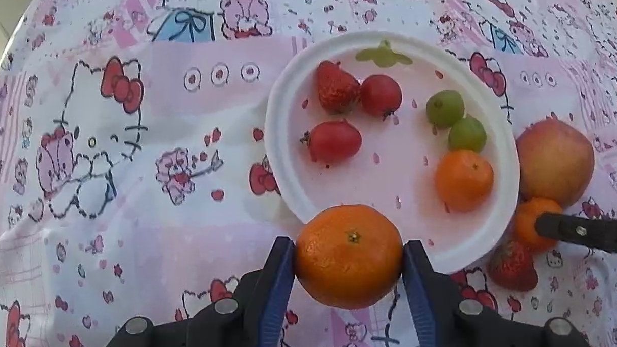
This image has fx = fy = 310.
direction to move the pink Hello Kitty cloth at (122, 189) to reach the strawberry at (338, 87), left or right: right
The depth of the strawberry at (338, 87) relative to the mandarin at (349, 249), from the camera's perspective: farther.
Against the pink Hello Kitty cloth at (122, 189), in depth from the camera, the mandarin is closer.
Carrying the mandarin to the pink Hello Kitty cloth at (122, 189) means a horizontal move to the left in the frame.
Vertical direction of the pink Hello Kitty cloth at (122, 189) from the mandarin in the frame: up
